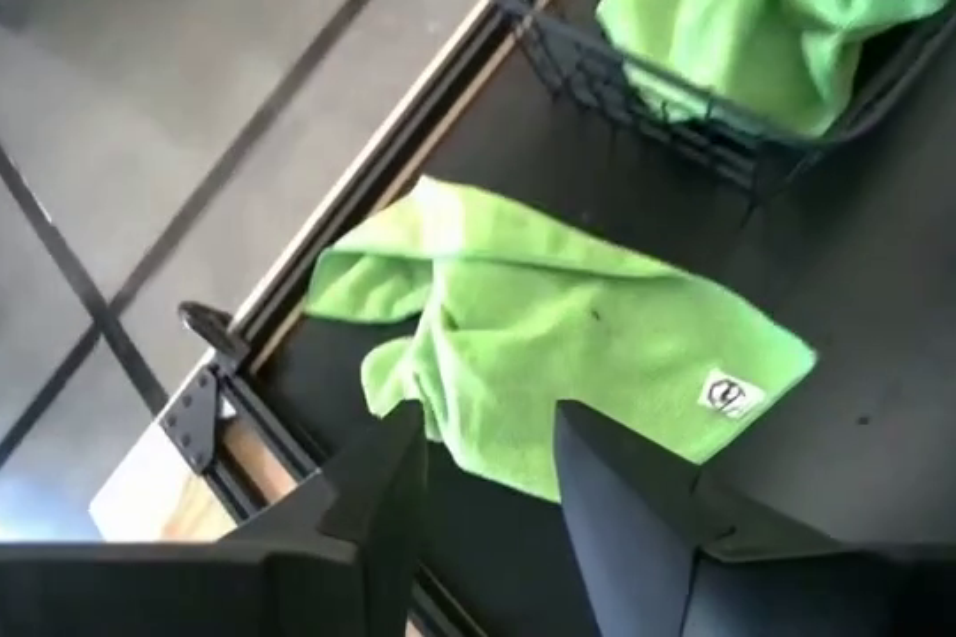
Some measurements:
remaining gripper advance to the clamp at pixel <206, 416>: 28.3 cm.
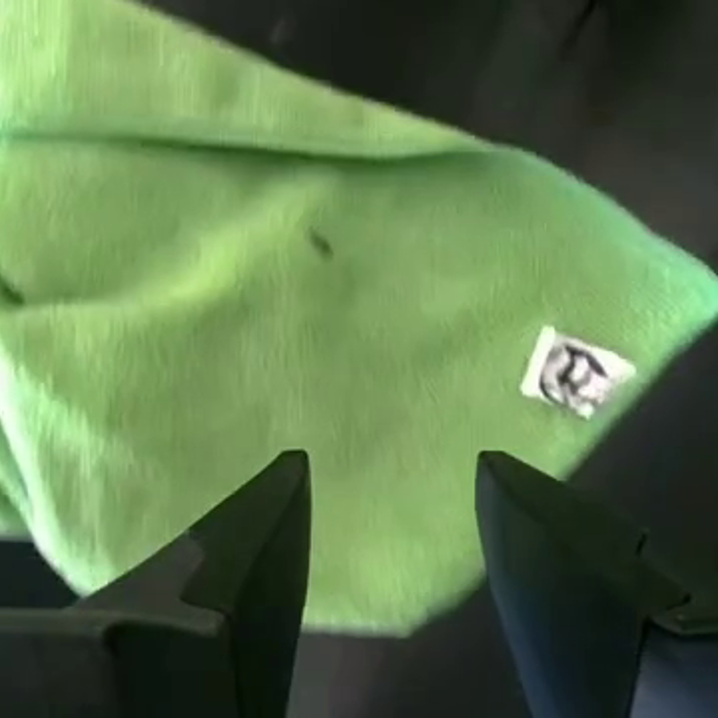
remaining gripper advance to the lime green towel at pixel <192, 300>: 6.8 cm.
